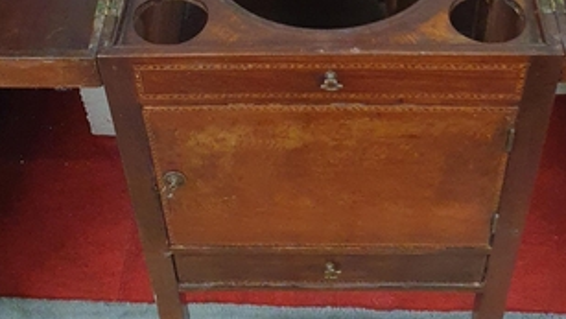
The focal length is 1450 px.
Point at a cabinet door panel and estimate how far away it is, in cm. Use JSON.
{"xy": [329, 172], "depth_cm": 156.3}
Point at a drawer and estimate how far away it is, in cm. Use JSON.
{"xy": [332, 82], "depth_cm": 146.7}
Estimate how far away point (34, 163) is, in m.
2.180
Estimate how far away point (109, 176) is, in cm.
216.0
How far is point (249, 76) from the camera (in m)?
1.469
